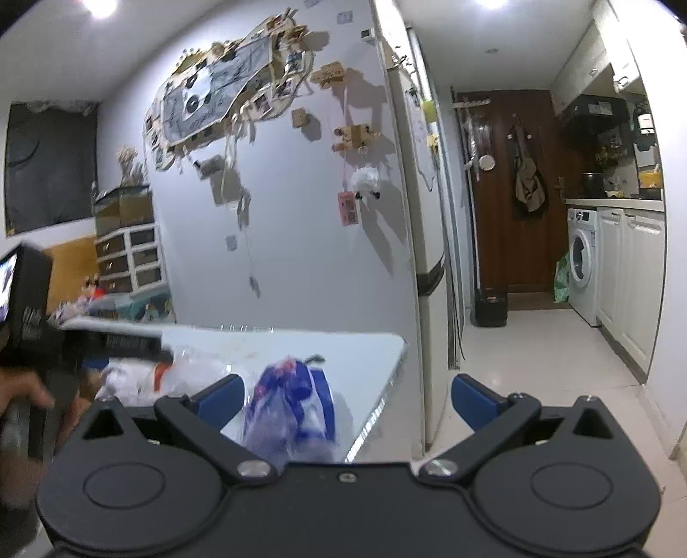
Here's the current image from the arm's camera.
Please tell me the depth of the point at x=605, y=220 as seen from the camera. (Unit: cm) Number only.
148
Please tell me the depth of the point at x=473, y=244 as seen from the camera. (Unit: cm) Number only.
265
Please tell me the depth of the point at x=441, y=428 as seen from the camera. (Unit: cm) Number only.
127
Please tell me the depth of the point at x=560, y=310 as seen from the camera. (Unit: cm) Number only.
228
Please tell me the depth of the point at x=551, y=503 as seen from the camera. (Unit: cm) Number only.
4
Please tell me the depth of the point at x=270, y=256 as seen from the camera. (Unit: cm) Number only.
110
